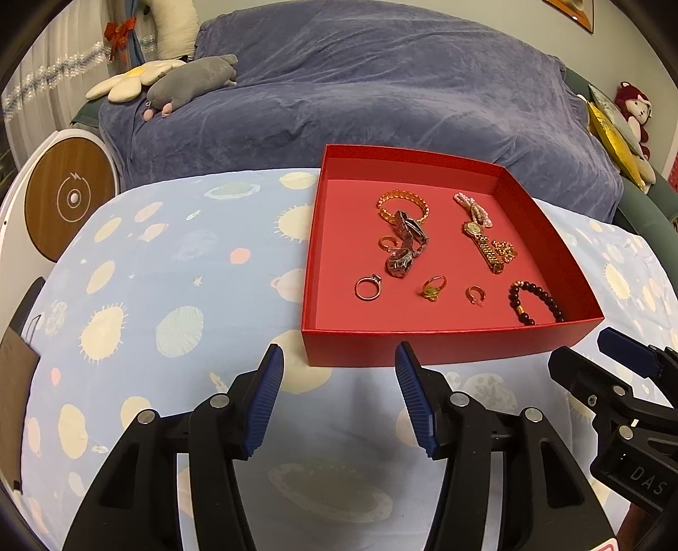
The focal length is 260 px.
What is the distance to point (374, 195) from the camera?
29.1cm

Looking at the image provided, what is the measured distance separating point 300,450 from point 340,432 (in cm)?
2.6

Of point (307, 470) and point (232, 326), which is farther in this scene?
point (232, 326)

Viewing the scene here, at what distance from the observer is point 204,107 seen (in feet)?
2.144

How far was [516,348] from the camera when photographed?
0.155 metres

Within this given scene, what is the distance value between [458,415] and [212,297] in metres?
0.196

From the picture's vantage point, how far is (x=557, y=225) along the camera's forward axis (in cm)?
27.9

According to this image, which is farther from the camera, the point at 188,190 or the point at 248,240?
the point at 188,190

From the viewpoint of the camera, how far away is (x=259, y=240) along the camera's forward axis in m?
0.242

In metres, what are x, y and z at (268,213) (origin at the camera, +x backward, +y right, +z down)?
(-0.268, -0.077, -0.077)

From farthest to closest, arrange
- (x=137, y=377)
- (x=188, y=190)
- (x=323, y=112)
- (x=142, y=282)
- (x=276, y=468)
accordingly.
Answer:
(x=323, y=112) → (x=188, y=190) → (x=142, y=282) → (x=137, y=377) → (x=276, y=468)

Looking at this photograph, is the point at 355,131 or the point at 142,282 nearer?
the point at 142,282

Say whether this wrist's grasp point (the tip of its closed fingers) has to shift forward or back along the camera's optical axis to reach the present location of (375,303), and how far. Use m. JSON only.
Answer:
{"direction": "forward", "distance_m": 0.069}

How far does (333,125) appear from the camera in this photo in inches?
25.86

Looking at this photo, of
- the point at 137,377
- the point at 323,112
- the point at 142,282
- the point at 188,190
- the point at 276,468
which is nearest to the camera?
the point at 276,468

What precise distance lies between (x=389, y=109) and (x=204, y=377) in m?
0.777

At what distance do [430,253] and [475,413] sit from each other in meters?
0.190

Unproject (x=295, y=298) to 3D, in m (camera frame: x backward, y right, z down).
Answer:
(-0.201, -0.035, 0.010)

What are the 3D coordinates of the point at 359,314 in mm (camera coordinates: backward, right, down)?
(-193, 14, 22)

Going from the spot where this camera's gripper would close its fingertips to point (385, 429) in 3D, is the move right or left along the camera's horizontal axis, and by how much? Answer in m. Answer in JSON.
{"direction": "right", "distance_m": 0.028}

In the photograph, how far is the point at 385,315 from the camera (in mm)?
193

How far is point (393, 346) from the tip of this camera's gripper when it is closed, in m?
0.033

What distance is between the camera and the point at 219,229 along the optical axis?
0.253 m

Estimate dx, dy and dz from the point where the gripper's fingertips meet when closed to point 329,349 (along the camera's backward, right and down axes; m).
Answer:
(-0.017, -0.006, 0.002)

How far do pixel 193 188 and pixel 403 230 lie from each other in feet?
0.940

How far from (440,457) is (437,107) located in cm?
86.5

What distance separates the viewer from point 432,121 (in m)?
0.625
